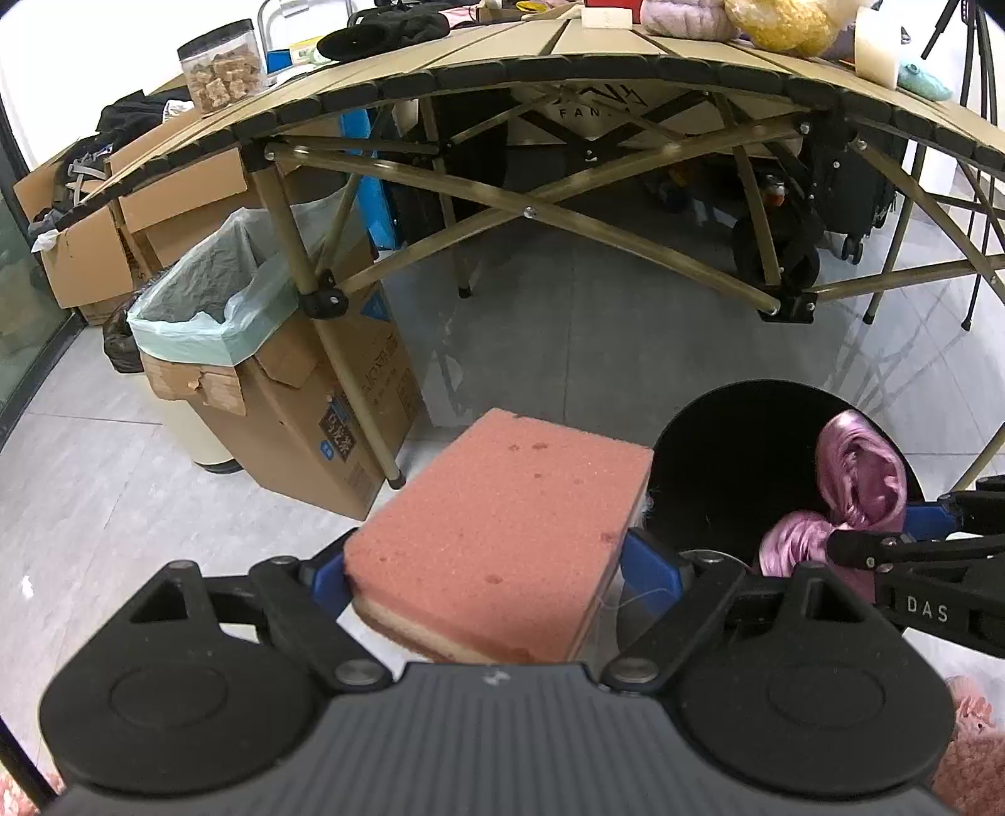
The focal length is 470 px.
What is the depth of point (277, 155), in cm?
27.3
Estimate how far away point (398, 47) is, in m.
0.341
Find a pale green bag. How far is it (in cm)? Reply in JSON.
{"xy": [214, 295], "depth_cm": 50.9}
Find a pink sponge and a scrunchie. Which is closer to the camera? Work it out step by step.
Pink sponge: at (503, 534), depth: about 12.7 cm
Scrunchie: at (861, 490), depth: about 17.7 cm
Comparison: 12.7 < 17.7
Closer to the camera: pink sponge
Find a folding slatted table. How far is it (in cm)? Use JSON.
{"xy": [566, 69], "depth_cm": 15.7}
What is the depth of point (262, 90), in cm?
35.4
